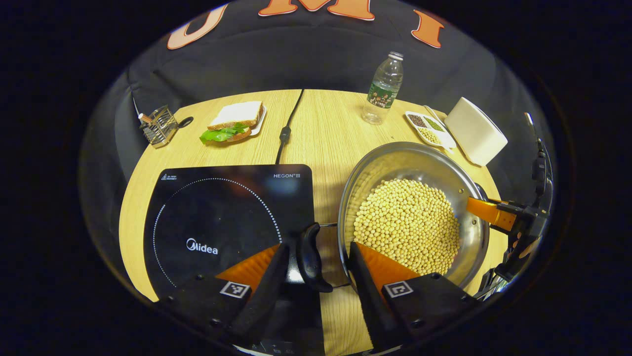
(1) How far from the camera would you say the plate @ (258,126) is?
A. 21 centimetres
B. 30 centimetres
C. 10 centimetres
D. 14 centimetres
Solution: B
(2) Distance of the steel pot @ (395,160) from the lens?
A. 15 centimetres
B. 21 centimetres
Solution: B
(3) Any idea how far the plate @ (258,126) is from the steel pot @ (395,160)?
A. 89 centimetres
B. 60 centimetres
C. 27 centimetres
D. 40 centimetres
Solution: C
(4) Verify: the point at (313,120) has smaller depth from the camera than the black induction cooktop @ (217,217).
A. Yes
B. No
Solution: B
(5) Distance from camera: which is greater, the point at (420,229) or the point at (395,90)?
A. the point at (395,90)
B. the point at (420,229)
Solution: A
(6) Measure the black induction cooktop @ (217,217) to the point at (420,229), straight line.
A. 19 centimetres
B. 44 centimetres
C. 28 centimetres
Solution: C
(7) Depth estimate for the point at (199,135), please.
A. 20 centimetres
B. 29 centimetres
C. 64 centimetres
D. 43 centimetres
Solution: B
